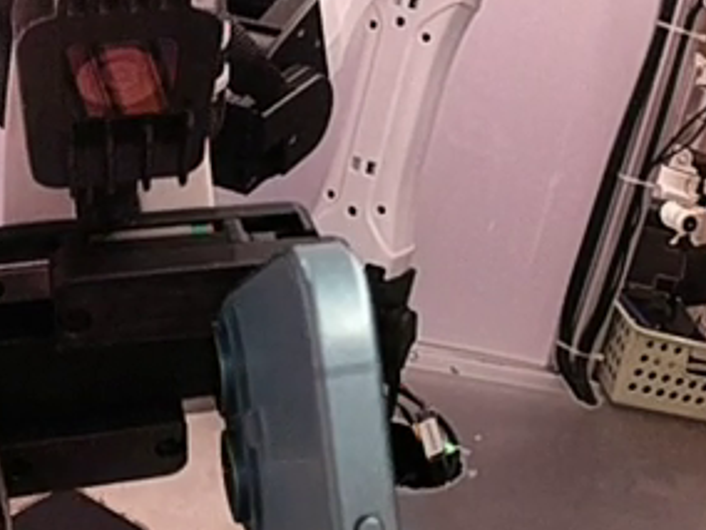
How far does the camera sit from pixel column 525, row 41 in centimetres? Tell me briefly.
75.7 cm or so.

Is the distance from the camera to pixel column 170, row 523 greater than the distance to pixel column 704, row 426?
no

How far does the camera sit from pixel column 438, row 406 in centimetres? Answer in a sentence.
It's 73.2 cm away.

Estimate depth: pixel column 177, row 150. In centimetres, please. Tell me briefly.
Maybe 16.8 cm.

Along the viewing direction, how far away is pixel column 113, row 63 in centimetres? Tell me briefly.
Maybe 14.4 cm.

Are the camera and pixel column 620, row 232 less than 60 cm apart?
no

